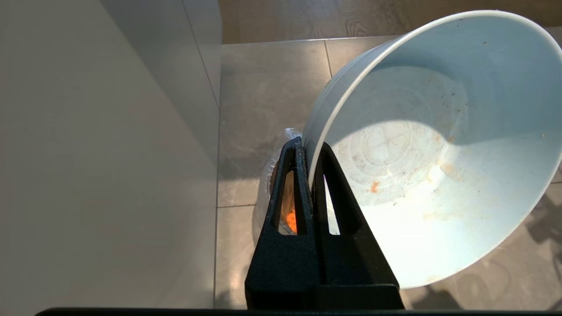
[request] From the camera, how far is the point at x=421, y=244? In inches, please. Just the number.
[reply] 6.6
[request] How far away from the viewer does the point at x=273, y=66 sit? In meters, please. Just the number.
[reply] 0.973
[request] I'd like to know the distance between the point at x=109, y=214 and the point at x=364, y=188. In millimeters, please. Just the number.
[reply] 217
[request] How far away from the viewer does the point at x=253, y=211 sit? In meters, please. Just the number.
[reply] 0.762
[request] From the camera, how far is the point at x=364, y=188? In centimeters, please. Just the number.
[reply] 17.7
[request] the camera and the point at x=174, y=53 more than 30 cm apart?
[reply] Yes.
